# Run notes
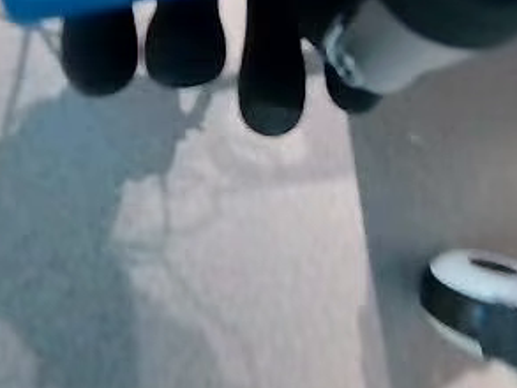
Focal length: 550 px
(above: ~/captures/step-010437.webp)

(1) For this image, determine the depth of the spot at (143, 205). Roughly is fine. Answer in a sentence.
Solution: Measured from the camera, the spot at (143, 205) is 42 cm away.
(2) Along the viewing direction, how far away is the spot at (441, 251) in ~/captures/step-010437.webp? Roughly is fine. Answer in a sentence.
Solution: In camera coordinates, the spot at (441, 251) in ~/captures/step-010437.webp has a depth of 56 cm.
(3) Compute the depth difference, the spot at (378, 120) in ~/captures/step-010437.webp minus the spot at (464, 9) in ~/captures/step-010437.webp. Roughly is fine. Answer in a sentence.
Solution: The spot at (378, 120) in ~/captures/step-010437.webp sits deeper in the scene than the spot at (464, 9) in ~/captures/step-010437.webp, by 43 cm.
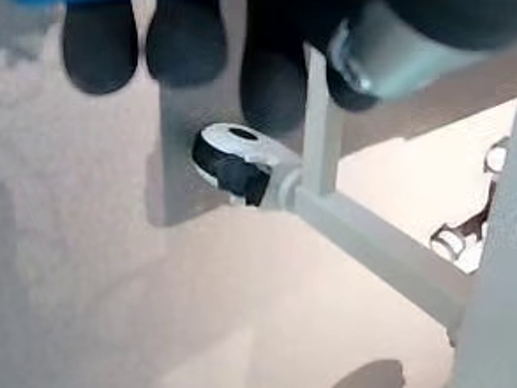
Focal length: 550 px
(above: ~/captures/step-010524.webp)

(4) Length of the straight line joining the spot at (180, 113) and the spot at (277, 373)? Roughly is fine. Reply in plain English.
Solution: Straight-line distance, the spot at (180, 113) to the spot at (277, 373): 60 cm.
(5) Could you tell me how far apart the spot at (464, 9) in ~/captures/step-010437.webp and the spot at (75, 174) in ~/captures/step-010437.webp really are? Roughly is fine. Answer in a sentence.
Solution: The segment joining the spot at (464, 9) in ~/captures/step-010437.webp and the spot at (75, 174) in ~/captures/step-010437.webp has a length of 36 cm.
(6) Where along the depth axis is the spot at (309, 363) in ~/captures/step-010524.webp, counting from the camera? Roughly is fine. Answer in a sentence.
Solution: The z-distance from the camera to the spot at (309, 363) in ~/captures/step-010524.webp is 115 cm.
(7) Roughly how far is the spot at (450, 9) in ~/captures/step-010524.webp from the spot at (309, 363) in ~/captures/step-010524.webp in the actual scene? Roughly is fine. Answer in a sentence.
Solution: The distance of the spot at (450, 9) in ~/captures/step-010524.webp from the spot at (309, 363) in ~/captures/step-010524.webp is about 114 cm.
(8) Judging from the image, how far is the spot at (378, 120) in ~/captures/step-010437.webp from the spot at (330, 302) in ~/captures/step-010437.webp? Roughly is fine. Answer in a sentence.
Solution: The 3D distance between the spot at (378, 120) in ~/captures/step-010437.webp and the spot at (330, 302) in ~/captures/step-010437.webp comes to 17 cm.
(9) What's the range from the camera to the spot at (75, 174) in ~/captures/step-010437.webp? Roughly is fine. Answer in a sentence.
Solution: The picture puts the spot at (75, 174) in ~/captures/step-010437.webp at a depth of 39 cm.
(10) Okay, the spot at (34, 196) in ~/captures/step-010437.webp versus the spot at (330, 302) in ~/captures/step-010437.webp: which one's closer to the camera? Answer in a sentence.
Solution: The nearer to the camera, of the spot at (34, 196) in ~/captures/step-010437.webp and the spot at (330, 302) in ~/captures/step-010437.webp, is the spot at (34, 196) in ~/captures/step-010437.webp.
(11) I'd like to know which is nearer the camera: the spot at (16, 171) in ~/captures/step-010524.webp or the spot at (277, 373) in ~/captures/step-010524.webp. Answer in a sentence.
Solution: Of the spot at (16, 171) in ~/captures/step-010524.webp and the spot at (277, 373) in ~/captures/step-010524.webp, nearest the camera position is the spot at (16, 171) in ~/captures/step-010524.webp.
